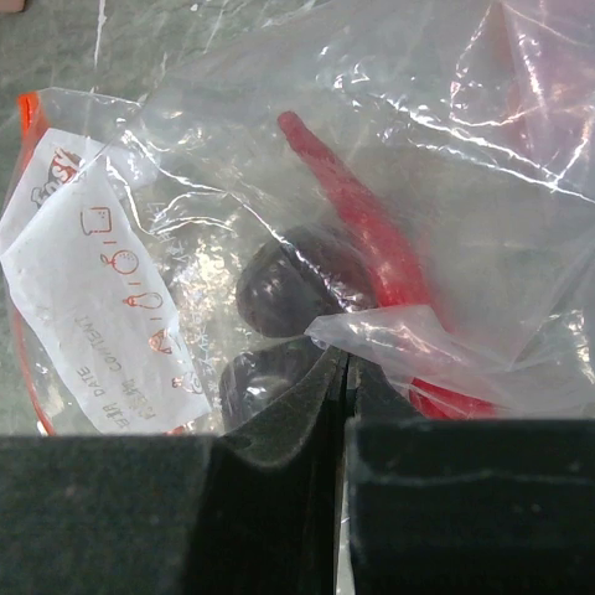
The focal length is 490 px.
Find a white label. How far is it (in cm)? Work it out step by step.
Pixel: (86, 285)
Edges: (26, 320), (151, 260)
Apparent span = sqrt((151 - 26)^2 + (320 - 260)^2) = 139 px
Physical span: about 4.8 cm
Depth = focal length * physical span / apparent span = 490 * 4.8 / 139 = 16.9 cm
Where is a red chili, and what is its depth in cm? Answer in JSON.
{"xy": [392, 263], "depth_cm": 20.2}
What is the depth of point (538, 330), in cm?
19.2
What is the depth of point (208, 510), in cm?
3.4
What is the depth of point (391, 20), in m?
0.213
